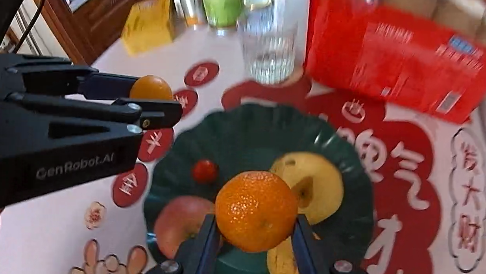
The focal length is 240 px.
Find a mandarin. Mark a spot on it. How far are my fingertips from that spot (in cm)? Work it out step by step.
Where the fingertips would meet: at (257, 224), depth ~ 12.9 cm
Mandarin: at (255, 205), depth ~ 10.1 cm
Ahead = object depth - fingertip depth = 10.1 - 12.9 = -2.8 cm
Right of the fingertips ~ -0.1 cm
Down from the fingertips ~ -1.6 cm
Straight-line distance = sqrt(ahead**2 + right**2 + down**2) = sqrt((-2.8)**2 + (-0.1)**2 + (-1.6)**2) = 3.2 cm
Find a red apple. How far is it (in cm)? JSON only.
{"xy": [180, 220], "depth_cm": 19.1}
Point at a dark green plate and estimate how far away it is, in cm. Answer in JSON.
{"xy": [246, 138], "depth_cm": 28.3}
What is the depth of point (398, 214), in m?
0.24
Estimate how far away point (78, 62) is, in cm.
90.9
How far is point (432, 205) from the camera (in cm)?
23.4
